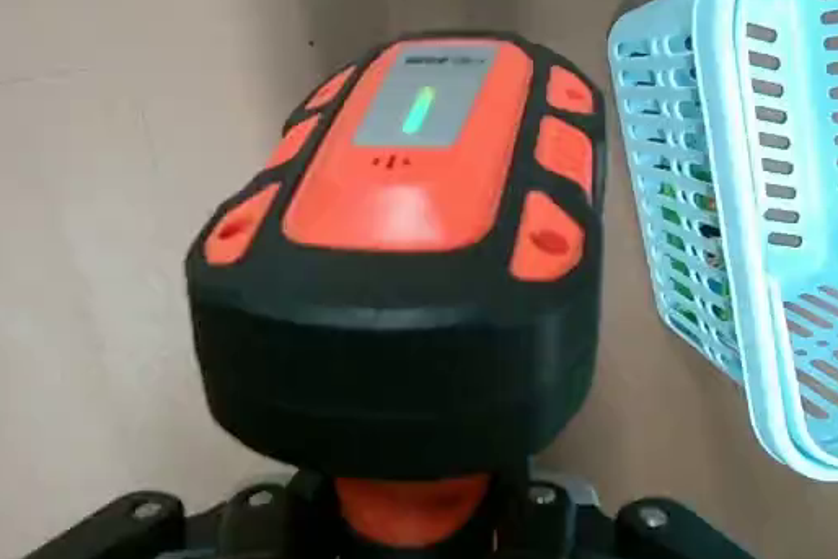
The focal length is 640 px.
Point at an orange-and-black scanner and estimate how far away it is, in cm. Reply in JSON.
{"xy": [393, 290], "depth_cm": 8.0}
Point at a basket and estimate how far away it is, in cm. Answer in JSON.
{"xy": [799, 90], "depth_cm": 50.6}
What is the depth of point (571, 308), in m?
0.08
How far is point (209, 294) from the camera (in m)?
0.08
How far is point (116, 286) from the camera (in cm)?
41.1
